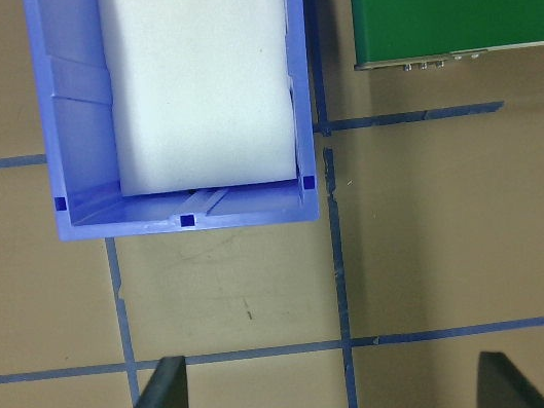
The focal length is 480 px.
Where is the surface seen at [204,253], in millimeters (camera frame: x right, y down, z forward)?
(-73, 53, 521)

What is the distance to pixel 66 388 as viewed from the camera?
0.56m

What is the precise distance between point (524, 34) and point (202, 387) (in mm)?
486

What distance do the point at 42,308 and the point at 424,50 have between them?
1.574 feet

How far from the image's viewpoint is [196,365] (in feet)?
1.78

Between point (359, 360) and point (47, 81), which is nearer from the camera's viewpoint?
point (47, 81)

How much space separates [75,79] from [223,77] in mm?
129

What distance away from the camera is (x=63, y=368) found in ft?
1.82

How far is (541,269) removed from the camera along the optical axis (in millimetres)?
502

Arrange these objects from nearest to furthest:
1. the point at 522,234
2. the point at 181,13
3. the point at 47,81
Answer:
the point at 47,81, the point at 181,13, the point at 522,234

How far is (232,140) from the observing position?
1.512 ft

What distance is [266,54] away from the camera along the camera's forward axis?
44.6 cm

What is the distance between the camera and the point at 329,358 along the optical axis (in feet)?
1.75

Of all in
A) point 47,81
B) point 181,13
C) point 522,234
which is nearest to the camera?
point 47,81

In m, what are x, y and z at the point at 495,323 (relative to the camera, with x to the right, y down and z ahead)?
(0.245, 0.131, 0.515)

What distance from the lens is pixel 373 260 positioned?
0.51 meters

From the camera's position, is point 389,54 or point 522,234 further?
point 522,234

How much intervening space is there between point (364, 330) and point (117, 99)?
352 millimetres

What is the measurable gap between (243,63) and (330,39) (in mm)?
96

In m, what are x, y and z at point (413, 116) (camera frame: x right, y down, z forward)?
(0.146, -0.090, 0.483)

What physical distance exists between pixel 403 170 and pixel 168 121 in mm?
243

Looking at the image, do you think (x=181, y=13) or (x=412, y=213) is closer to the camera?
(x=181, y=13)

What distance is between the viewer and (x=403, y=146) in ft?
1.60
